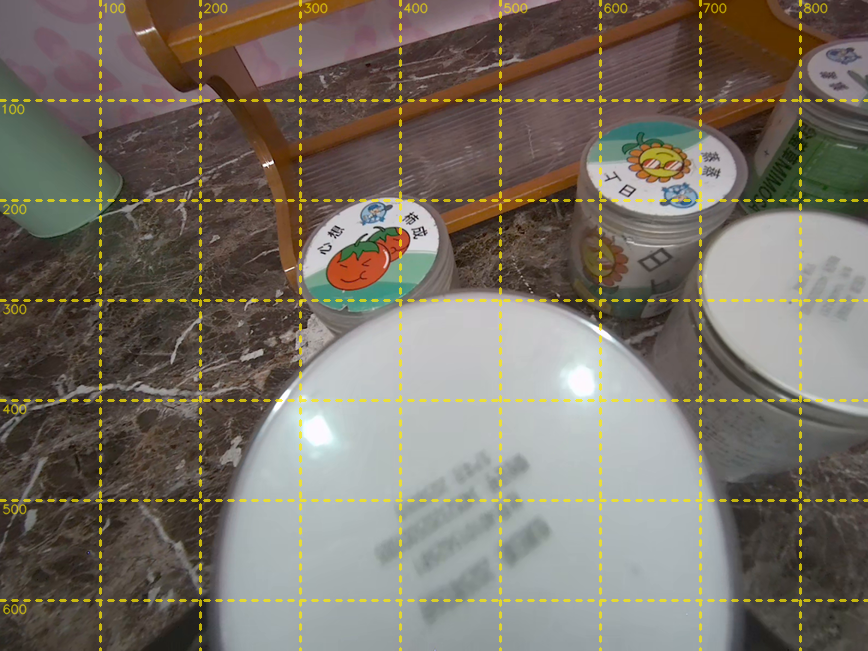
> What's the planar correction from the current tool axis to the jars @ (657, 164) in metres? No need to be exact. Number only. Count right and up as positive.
(0.10, 0.07)
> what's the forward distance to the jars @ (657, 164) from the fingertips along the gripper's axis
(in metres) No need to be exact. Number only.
0.15
